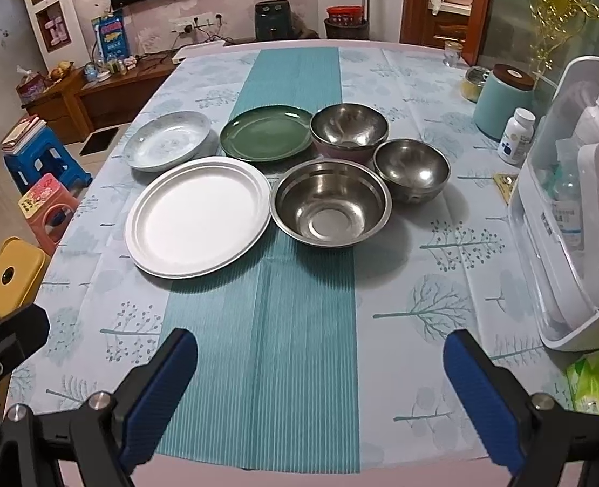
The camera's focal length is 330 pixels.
Operator: Which is the more distant of the point at x=462, y=106 and the point at x=413, y=24?
Robot: the point at x=413, y=24
Operator: Distance of the point at x=326, y=225 from the lens?
Robot: about 44.2 centimetres
Operator: Give the depth of the point at x=102, y=135 relative to the camera.
Robot: about 204.1 centimetres
Operator: Report the depth value at the point at x=253, y=116.
Robot: about 59.9 centimetres
